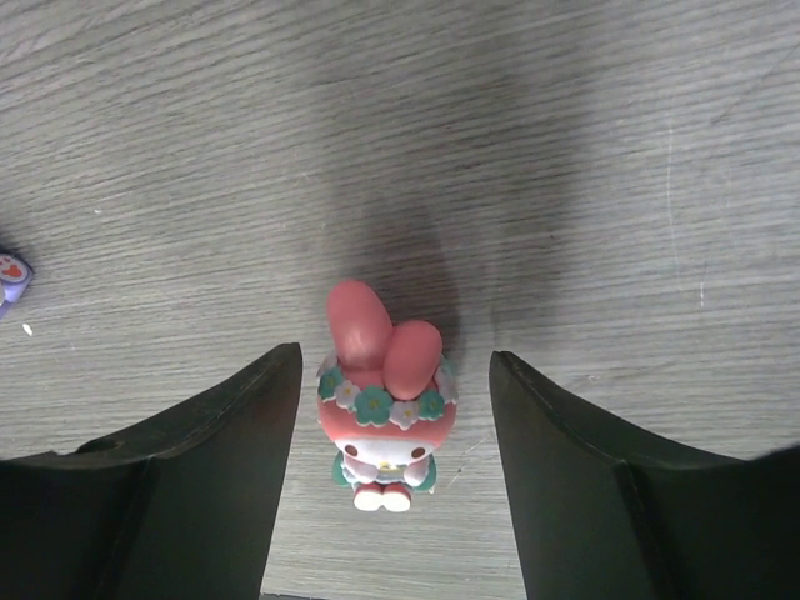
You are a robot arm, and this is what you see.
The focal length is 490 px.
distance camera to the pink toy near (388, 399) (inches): 5.3
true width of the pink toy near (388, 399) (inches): 1.6
